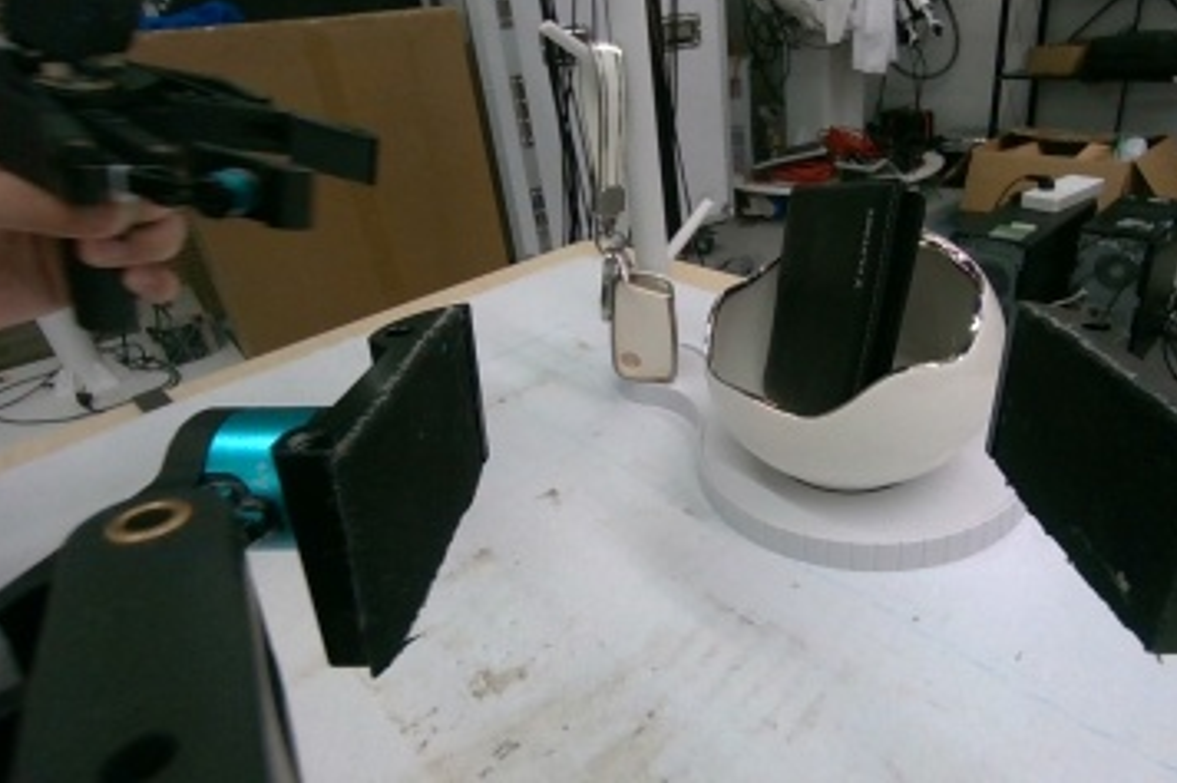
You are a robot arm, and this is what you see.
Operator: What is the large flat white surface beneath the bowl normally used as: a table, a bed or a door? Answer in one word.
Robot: Table
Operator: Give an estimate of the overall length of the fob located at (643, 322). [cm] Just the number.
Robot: 6.7
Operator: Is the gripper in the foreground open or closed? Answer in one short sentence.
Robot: The gripper is open.
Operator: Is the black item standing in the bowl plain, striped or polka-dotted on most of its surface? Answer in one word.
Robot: Plain
